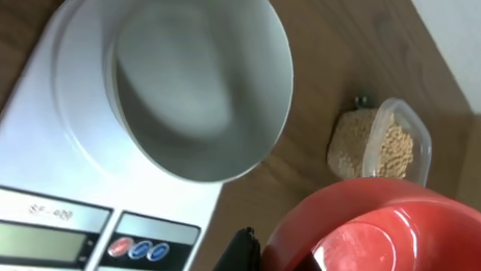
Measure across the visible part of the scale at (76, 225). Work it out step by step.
Actual size ≈ 15.2 cm
Opposite edges: (3, 112), (211, 216)
Apparent size = √((211 - 3)² + (216 - 112)²) = 233 px
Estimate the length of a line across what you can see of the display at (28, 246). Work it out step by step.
Actual size ≈ 1.8 cm
Opposite edges: (27, 258), (30, 226)
Apparent size = √((30 - 27)² + (258 - 226)²) = 32 px
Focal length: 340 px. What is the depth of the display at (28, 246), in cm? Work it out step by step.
Depth = focal length × actual size / apparent size = 340 × 1.8 / 32 = 19.1 cm
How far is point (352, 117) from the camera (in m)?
0.41
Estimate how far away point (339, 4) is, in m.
0.40
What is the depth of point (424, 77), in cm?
61.6
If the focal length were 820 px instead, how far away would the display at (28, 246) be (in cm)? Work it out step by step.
Depth = focal length × actual size / apparent size = 820 × 1.8 / 32 = 46.1 cm
